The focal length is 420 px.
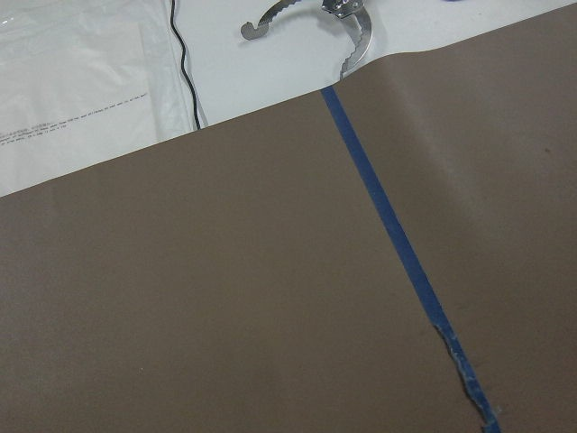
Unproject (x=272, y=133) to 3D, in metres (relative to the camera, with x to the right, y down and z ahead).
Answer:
(-0.013, -0.068, 0.331)

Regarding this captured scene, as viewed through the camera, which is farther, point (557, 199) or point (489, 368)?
point (557, 199)

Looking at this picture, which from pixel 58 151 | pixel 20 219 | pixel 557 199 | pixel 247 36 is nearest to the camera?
pixel 557 199

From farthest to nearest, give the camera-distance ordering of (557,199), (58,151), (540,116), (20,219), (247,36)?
(247,36) → (58,151) → (20,219) → (540,116) → (557,199)

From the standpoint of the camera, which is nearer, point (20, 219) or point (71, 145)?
point (20, 219)

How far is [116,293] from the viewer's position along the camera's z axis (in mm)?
291

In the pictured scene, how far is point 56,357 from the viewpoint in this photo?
0.28 m

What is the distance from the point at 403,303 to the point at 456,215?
72 mm

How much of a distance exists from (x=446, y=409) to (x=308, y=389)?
3.07 inches

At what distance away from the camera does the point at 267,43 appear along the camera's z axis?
1.713 ft

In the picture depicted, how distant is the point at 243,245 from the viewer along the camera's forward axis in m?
0.29

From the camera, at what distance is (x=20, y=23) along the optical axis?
0.59m

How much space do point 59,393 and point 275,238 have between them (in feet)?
0.56

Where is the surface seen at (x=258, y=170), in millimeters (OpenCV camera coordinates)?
(-23, -36, 318)

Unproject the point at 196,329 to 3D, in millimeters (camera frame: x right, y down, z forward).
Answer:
(-60, 72, 273)

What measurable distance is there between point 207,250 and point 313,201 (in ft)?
0.27

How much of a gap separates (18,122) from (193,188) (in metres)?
0.34

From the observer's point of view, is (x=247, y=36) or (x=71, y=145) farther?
(x=247, y=36)

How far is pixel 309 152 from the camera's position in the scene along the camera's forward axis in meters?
0.32

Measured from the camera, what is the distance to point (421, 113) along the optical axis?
31.9cm

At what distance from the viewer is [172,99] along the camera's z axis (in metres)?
0.50

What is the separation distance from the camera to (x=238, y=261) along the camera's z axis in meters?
0.29

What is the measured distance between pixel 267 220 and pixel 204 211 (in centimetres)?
4.9
